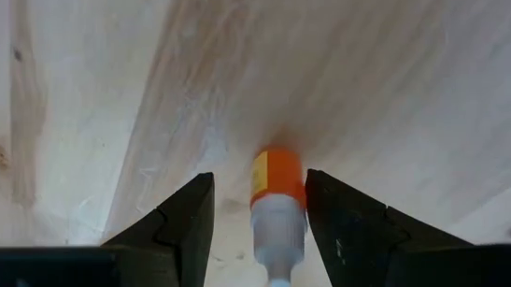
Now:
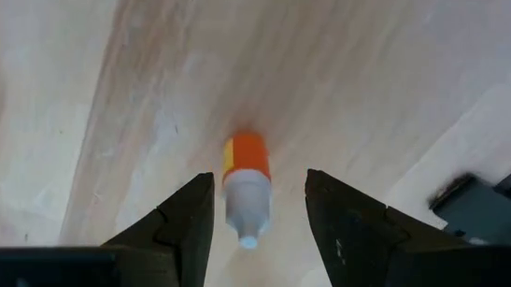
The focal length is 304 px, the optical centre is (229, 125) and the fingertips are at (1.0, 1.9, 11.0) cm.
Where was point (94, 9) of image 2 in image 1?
[141, 16]
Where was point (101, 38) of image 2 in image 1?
[148, 48]
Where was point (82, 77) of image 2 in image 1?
[127, 90]
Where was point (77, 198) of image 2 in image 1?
[118, 210]
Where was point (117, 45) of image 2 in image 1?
[166, 55]
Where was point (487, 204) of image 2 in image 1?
out of view
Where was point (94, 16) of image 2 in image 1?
[141, 23]
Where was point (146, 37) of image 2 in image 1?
[199, 47]
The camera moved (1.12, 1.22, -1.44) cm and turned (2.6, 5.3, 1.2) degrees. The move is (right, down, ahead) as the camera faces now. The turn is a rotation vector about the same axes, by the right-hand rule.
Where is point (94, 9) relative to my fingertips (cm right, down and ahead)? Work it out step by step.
In image 1: (141, 16)
Lens distortion: small
With the camera's turn undone = (141, 16) rotated by (-2.6, -5.3, -1.2) degrees = (109, 30)
Shift in y = 30 - 9 = 21 px
Pixels from centre = 30 - 125 = -95 px
Depth = (focal length × move down - pixels from centre × move ahead) / shift = (304 × 1.22 - (-95) × (-1.44)) / 21 = (370.88 - 136.8) / 21 = 234.08 / 21 = 11.1 cm
Right of the camera = (x - centre x) × depth / focal length = (94 - 229) × 11.1 / 304 = -4.9 cm
Down from the camera = (y - centre y) × depth / focal length = (9 - 125) × 11.1 / 304 = -4.2 cm
Offset = (right, down, depth) - fingertips = (-4.9, -4.2, 11.1) - (1.0, 1.9, 11.0) = (-5.9, -6.1, 0.1) cm
If I closed now, would that point be between the fingertips? no
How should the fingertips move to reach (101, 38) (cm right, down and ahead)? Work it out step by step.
In image 1: (148, 48)
Lens distortion: small
With the camera's turn undone = (148, 48) rotated by (-2.6, -5.3, -1.2) degrees = (117, 63)
Shift in y = 63 - 38 = 25 px
Pixels from centre = 63 - 125 = -62 px
Depth = (focal length × move down - pixels from centre × move ahead) / shift = (304 × 1.22 - (-62) × (-1.44)) / 25 = (370.88 - 89.28) / 25 = 281.6 / 25 = 11.3 cm
Right of the camera = (x - centre x) × depth / focal length = (101 - 229) × 11.3 / 304 = -4.8 cm
Down from the camera = (y - centre y) × depth / focal length = (38 - 125) × 11.3 / 304 = -3.2 cm
Offset = (right, down, depth) - fingertips = (-4.8, -3.2, 11.3) - (1.0, 1.9, 11.0) = (-5.8, -5.1, 0.3) cm
If I closed now, would that point be between the fingertips? no
